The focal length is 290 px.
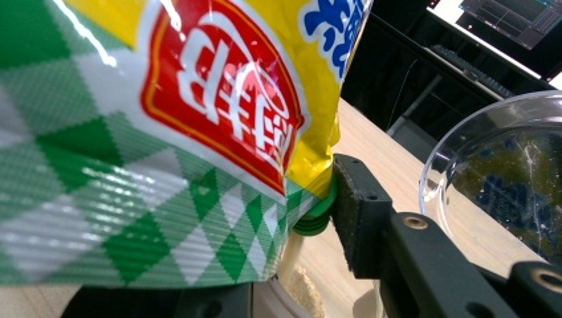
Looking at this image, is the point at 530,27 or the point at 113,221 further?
the point at 530,27

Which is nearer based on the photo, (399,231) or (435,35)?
(399,231)

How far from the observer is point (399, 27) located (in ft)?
5.083

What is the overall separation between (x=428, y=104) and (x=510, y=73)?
37.4cm

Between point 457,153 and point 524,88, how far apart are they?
1.737m

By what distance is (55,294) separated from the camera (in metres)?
0.140

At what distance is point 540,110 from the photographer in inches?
4.63

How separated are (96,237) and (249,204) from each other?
29mm

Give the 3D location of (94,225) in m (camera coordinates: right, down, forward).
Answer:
(-0.025, 0.009, 0.038)

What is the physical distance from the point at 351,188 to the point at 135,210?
0.062 m

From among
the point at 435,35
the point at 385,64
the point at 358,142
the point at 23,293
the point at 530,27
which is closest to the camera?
the point at 23,293

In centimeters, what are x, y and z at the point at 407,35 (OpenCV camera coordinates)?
(68.5, -66.9, 153.2)

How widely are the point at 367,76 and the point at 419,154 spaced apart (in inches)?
23.70

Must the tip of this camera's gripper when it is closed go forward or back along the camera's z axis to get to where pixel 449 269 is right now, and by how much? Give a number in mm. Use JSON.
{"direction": "back", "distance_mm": 54}

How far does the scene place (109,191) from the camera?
40mm

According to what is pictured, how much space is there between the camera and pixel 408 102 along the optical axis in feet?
5.675

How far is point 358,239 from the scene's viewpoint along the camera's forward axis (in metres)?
0.084

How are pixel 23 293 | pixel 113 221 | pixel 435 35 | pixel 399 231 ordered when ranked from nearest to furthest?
1. pixel 113 221
2. pixel 399 231
3. pixel 23 293
4. pixel 435 35

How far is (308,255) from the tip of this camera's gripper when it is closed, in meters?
0.140

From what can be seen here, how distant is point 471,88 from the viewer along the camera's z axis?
3.443 ft

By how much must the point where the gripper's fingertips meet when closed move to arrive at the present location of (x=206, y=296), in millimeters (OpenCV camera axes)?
(-23, 18, -57)

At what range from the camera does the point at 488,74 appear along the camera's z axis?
146.7cm

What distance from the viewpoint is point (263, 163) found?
0.062 metres

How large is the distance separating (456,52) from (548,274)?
1.826 metres

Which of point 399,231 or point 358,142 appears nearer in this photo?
point 399,231

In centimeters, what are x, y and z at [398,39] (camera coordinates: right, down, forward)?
(47.3, -48.3, 114.2)

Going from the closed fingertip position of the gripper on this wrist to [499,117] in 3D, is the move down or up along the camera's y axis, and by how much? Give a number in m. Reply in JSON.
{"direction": "up", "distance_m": 0.027}
